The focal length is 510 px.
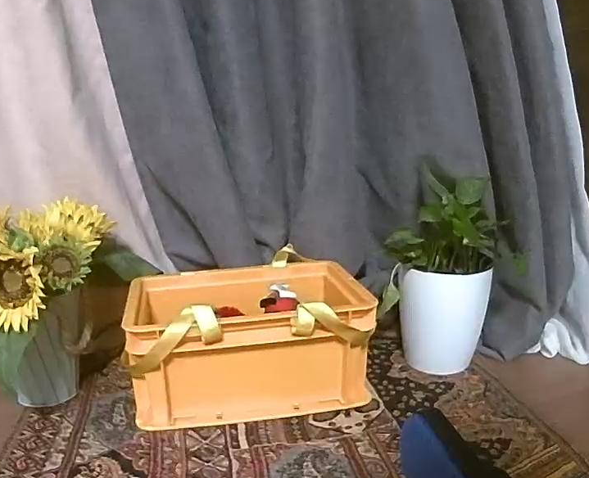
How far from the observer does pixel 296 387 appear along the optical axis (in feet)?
1.922

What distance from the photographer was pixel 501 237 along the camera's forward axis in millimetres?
726

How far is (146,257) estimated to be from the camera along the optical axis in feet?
2.465

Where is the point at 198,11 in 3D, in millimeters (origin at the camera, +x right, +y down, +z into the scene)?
(-124, -327, 659)

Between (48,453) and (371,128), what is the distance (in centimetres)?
65.7

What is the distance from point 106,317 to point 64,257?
0.260 m

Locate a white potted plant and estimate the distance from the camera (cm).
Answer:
(444, 309), 65.7 cm

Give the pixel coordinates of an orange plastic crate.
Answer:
[250, 360]

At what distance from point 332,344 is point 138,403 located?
0.244 m

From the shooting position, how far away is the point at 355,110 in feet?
2.602

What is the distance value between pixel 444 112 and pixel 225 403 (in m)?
0.497

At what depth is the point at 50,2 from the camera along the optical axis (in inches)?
23.85

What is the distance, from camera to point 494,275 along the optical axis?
2.463ft

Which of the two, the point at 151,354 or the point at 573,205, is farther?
the point at 573,205

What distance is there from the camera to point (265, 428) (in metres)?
0.570

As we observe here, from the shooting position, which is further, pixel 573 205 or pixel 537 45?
pixel 573 205

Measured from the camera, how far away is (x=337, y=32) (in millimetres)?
671

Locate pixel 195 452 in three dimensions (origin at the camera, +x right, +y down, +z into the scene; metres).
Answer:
(-0.105, 0.240, 0.522)

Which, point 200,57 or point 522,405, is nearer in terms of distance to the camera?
point 522,405
